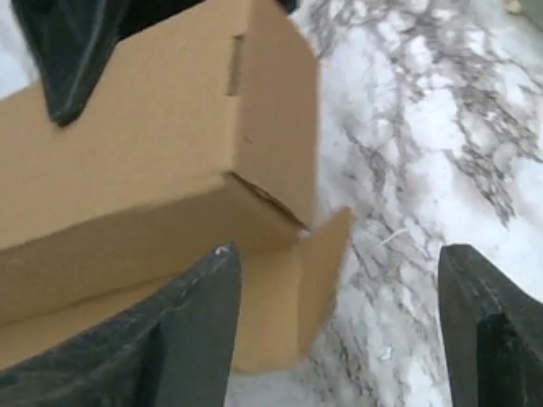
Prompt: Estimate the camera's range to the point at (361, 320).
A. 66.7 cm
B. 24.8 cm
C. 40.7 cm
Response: C.

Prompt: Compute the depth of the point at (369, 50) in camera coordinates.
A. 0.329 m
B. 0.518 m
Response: B.

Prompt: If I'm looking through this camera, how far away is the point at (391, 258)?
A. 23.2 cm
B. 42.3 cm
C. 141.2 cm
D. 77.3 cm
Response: B.

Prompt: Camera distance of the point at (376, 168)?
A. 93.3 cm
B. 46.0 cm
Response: B.

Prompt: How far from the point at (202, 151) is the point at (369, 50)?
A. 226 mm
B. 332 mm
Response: B.

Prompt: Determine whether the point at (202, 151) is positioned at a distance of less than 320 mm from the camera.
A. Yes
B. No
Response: A.

